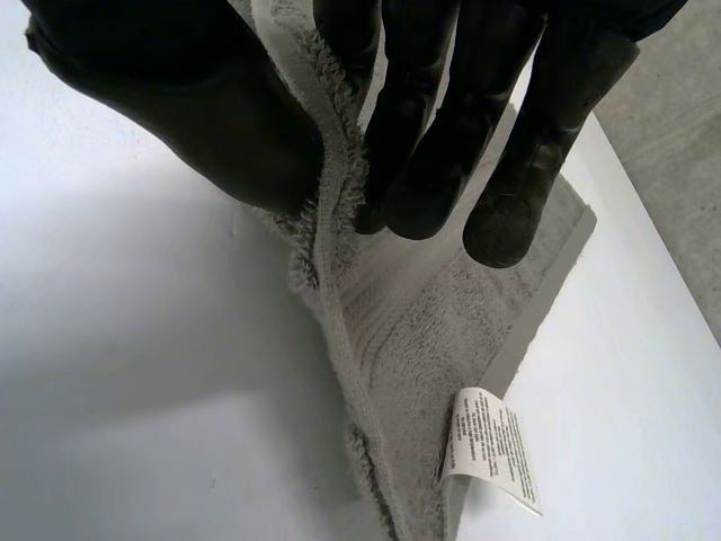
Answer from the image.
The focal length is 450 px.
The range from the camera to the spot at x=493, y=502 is 204 millimetres.
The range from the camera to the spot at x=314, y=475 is 154 millimetres.
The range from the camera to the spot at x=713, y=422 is 423 millimetres.
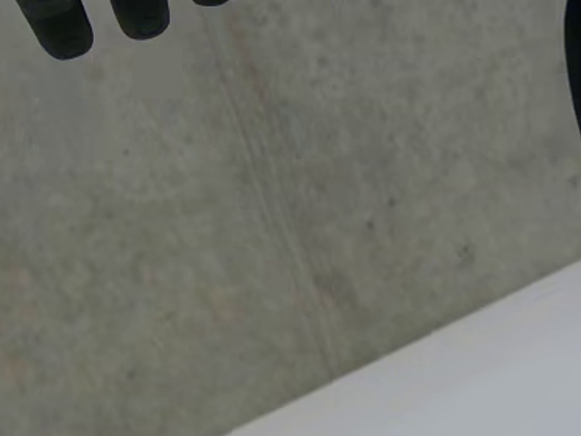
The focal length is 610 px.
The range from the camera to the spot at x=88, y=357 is 624 millimetres.
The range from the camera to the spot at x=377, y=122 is 734 millimetres.
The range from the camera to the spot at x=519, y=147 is 794 millimetres.
